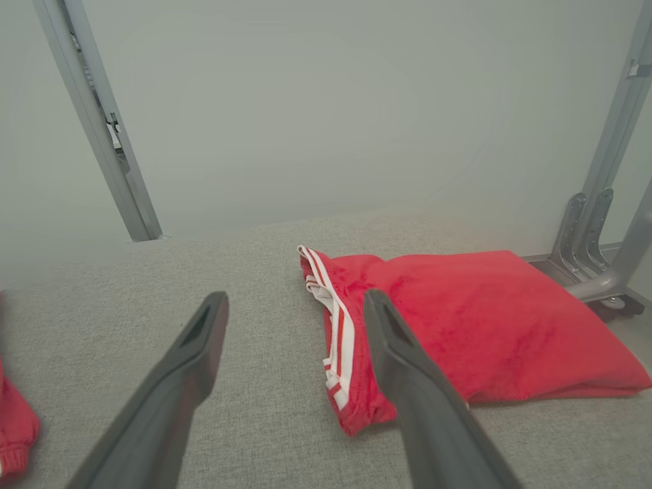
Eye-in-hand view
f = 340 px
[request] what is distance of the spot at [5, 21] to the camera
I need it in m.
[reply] The camera is 0.483 m from the spot at [5, 21].
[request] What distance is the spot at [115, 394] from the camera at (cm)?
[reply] Depth: 21.6 cm.
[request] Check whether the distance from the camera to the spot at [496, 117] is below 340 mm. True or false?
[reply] false
